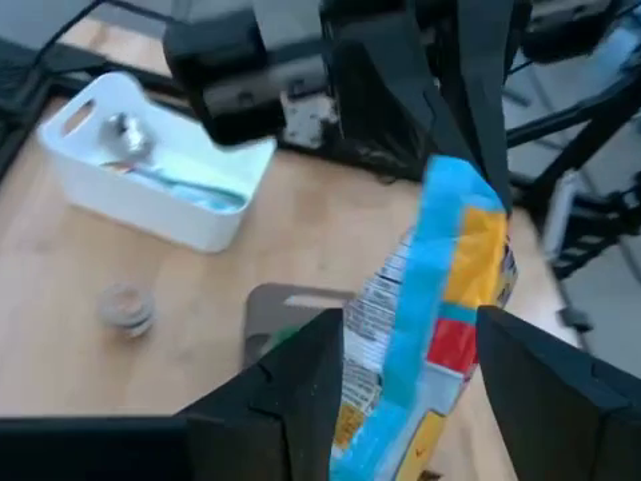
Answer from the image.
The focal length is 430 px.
Seen from the camera, pixel (106, 50) lies further off than pixel (44, 116) by about 4.0 in.
In this image, the depth of pixel (168, 122) is roughly 20.5 in.
Subtracting the depth of pixel (556, 352) from that of pixel (484, 352) gives 1.0 in.
Relative to the camera, pixel (227, 106) sits at a depth of 6.8 in.
distance from pixel (277, 127) to pixel (484, 352) is roughly 5.4 in
From the lens, pixel (277, 127) is about 7.7 in away.
The distance from pixel (168, 122) to pixel (227, 106) is 15.1 in.
